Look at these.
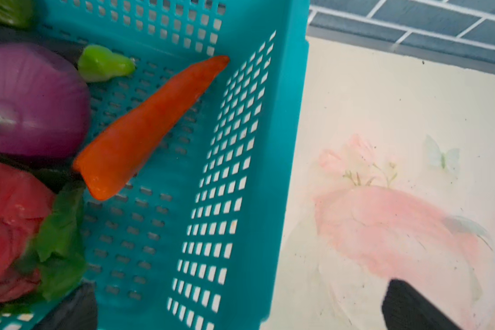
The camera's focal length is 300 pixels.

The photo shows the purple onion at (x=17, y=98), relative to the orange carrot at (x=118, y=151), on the left.
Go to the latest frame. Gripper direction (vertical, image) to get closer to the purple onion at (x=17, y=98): up.
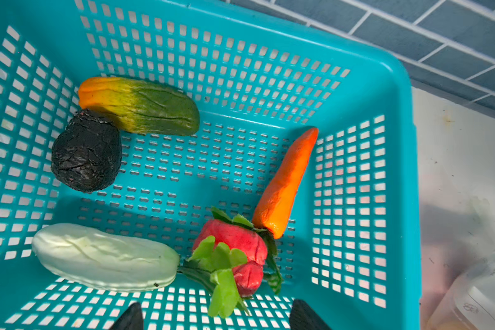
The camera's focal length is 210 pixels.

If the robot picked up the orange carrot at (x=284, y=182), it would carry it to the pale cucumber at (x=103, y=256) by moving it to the left in the frame.
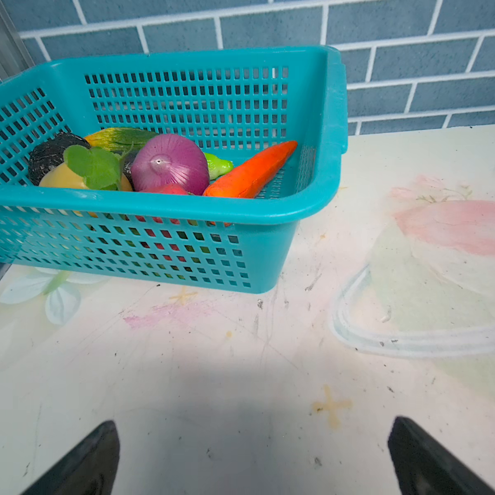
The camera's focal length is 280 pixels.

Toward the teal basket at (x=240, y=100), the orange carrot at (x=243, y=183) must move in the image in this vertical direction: up.
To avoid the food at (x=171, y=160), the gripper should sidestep right.
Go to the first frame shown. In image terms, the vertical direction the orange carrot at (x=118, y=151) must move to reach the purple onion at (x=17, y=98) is up.
